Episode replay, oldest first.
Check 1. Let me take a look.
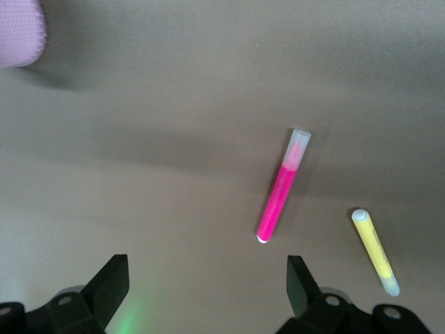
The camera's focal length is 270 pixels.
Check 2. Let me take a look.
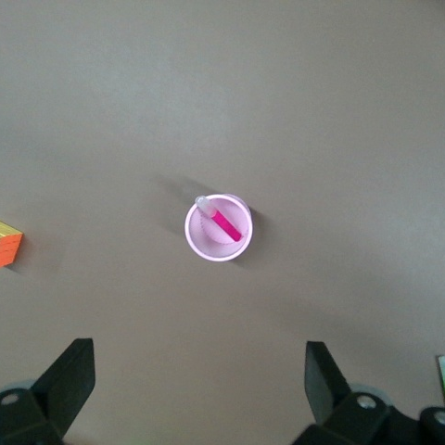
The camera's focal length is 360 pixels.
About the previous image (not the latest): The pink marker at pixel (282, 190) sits 0.126 m from the gripper's fingertips.
